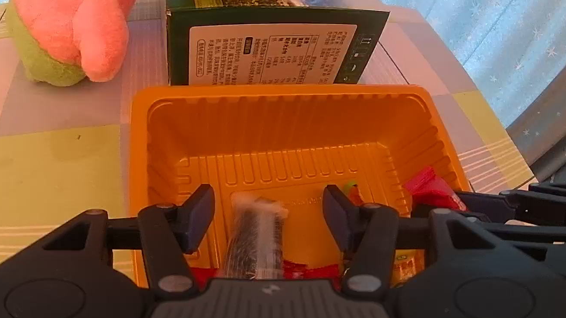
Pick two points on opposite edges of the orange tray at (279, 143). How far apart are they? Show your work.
Physical size ~ 14.6 cm
Edges: (299, 85), (299, 262)
Size in the image = 262 - 85 = 177 px
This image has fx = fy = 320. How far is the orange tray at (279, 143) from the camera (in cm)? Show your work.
Distance from the camera = focal length * physical size / size in the image = 320 * 14.6 / 177 = 26.4 cm
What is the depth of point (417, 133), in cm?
29.4
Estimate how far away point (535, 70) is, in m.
0.677
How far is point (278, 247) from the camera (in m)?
0.221
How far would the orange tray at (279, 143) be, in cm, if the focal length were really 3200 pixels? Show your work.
Distance from the camera = focal length * physical size / size in the image = 3200 * 14.6 / 177 = 264.0 cm
